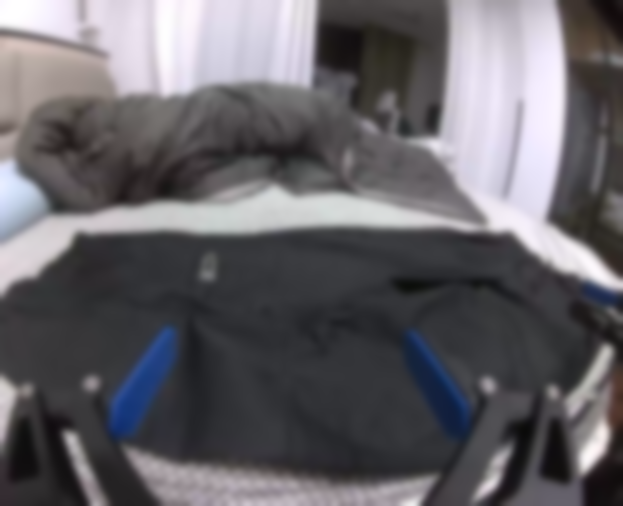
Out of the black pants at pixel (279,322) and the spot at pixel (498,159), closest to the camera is the black pants at pixel (279,322).
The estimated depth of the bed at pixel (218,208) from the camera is six hundred millimetres.
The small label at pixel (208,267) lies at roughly three hundred forty-eight millimetres from the camera.
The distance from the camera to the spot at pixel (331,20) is three thousand one hundred thirty millimetres.
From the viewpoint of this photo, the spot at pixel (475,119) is two thousand one hundred nineteen millimetres away.
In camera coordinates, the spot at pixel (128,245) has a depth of three hundred sixty-five millimetres.
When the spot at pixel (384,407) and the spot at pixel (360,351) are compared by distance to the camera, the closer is the spot at pixel (384,407).
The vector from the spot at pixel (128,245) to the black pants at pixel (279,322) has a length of two hundred ninety-three millimetres.
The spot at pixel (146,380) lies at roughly seventy-one millimetres from the camera.
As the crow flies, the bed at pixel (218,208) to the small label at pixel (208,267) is two hundred ninety millimetres.
